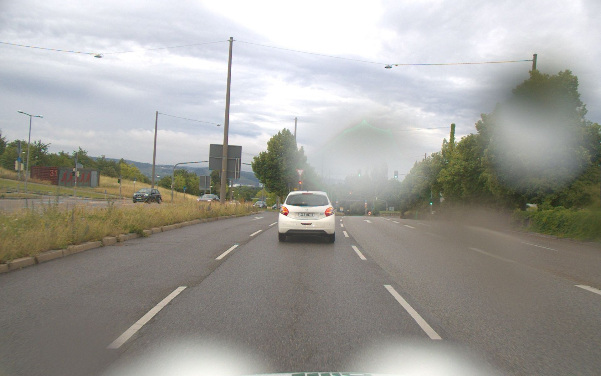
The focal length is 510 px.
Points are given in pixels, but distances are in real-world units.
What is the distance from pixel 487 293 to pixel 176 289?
461cm

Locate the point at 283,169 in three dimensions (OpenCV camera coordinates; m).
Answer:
(-2.69, -1.73, 61.87)

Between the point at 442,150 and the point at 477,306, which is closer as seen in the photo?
the point at 477,306

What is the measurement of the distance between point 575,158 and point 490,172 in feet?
23.7

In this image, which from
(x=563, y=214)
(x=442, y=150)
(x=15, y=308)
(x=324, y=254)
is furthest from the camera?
(x=442, y=150)

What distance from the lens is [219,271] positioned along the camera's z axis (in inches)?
353

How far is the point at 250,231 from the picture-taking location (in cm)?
1806

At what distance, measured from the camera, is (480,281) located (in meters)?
8.42

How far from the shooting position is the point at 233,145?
3684 cm

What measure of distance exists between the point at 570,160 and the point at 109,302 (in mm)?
27847

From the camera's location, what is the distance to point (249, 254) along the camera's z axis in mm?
11474

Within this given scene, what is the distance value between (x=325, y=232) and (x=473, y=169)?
100ft

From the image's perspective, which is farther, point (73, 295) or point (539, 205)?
point (539, 205)

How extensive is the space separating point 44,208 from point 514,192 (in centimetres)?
2677

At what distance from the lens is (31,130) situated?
2199 inches

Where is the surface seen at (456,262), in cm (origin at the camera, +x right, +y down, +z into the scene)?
(323, 158, 1078)

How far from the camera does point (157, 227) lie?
1723 cm

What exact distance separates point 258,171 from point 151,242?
49798mm

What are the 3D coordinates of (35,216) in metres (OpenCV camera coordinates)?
(-6.55, 0.72, 12.25)

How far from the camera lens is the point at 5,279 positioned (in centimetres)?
815

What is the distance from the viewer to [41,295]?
6.87 m

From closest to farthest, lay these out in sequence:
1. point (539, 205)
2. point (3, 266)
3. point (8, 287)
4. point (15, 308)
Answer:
point (15, 308) < point (8, 287) < point (3, 266) < point (539, 205)

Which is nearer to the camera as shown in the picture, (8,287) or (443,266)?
(8,287)
